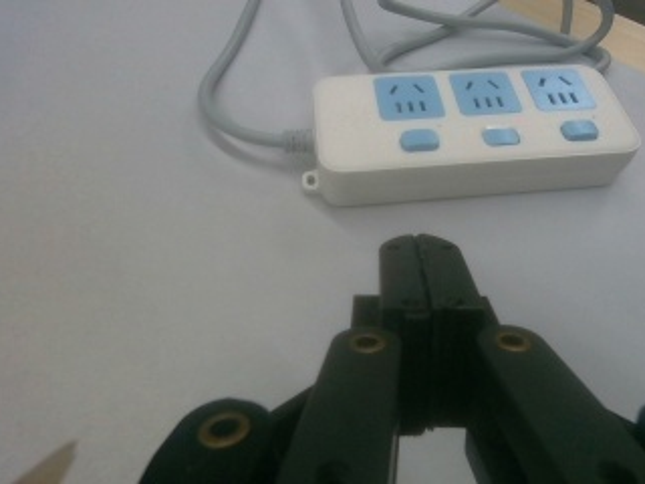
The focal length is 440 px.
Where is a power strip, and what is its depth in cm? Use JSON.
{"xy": [456, 134], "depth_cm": 22.0}
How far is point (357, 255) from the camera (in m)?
0.215
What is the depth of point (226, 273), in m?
0.207
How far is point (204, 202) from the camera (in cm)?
22.8
